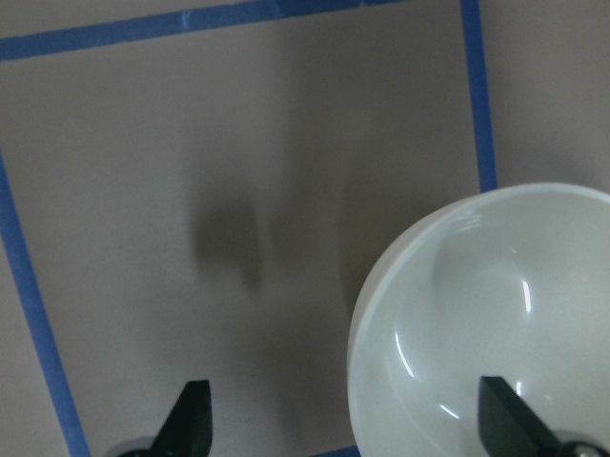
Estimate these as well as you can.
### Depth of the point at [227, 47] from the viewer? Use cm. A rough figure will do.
19 cm

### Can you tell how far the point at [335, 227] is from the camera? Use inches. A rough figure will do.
8 in

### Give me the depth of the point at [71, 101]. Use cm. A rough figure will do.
19 cm

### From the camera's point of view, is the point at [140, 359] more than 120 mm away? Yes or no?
Yes

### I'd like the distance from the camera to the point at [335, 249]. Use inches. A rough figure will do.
8 in

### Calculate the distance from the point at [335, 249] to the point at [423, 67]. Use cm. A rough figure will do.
9 cm

